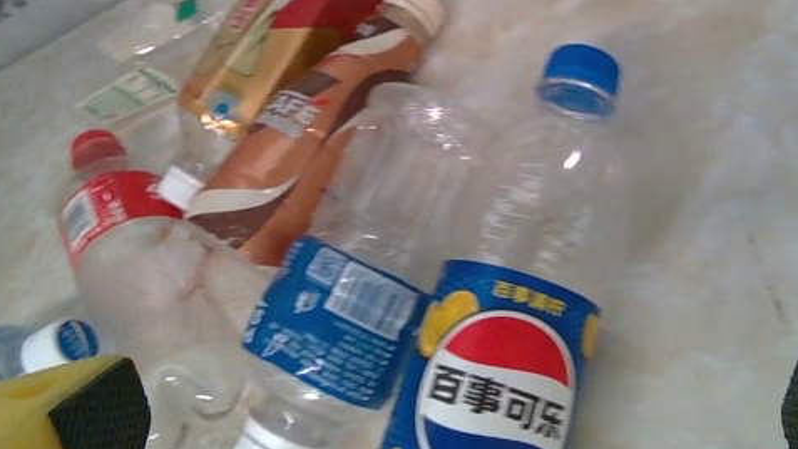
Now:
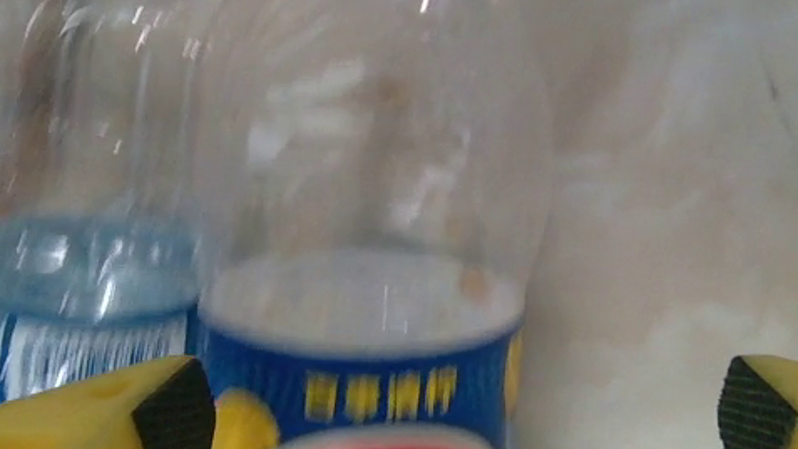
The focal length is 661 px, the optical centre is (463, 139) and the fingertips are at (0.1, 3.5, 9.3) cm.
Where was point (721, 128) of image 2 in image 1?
[722, 257]
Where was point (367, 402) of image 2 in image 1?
[521, 299]
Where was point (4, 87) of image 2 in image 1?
[377, 166]
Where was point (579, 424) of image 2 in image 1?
[619, 424]
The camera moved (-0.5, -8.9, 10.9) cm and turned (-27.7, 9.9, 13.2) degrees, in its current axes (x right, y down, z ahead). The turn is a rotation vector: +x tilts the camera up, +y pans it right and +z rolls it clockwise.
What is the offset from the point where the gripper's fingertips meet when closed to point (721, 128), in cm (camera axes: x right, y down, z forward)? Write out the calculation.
Match in image 1: (722, 257)
Lens distortion: small
Corrected for the turn = (722, 257) rotated by (27.7, -9.9, -13.2) degrees = (588, -117)
Disparity in y = -117 - 128 = -245 px
Pixels from centre = -117 - 139 = -256 px
Depth = (focal length × move down - pixels from centre × move ahead) / disparity = (661 × (-8.9) - (-256) × 10.9) / (-245) = (-5882.9 - (-2790.4)) / (-245) = -3092.5 / (-245) = 12.6 cm
Right of the camera = (x - centre x) × depth / focal length = (721 - 463) × 12.6 / 661 = 4.9 cm
Down from the camera = (y - centre y) × depth / focal length = (128 - 139) × 12.6 / 661 = -0.2 cm
Offset = (right, down, depth) - fingertips = (4.9, -0.2, 12.6) - (0.1, 3.5, 9.3) = (4.8, -3.7, 3.3) cm
Would closing now pinch that exact spot? no
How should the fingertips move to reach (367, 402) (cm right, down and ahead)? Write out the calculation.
Match in image 1: (521, 299)
Lens distortion: small
Corrected for the turn = (521, 299) rotated by (27.7, -9.9, -13.2) degrees = (403, -29)
Disparity in y = -29 - 402 = -431 px
Pixels from centre = -29 - 139 = -168 px
Depth = (focal length × move down - pixels from centre × move ahead) / disparity = (661 × (-8.9) - (-168) × 10.9) / (-431) = (-5882.9 - (-1831.2)) / (-431) = -4051.7 / (-431) = 9.4 cm
Right of the camera = (x - centre x) × depth / focal length = (367 - 463) × 9.4 / 661 = -1.4 cm
Down from the camera = (y - centre y) × depth / focal length = (402 - 139) × 9.4 / 661 = 3.7 cm
Offset = (right, down, depth) - fingertips = (-1.4, 3.7, 9.4) - (0.1, 3.5, 9.3) = (-1.5, 0.2, 0.1) cm
Would closing now pinch that exact spot? yes
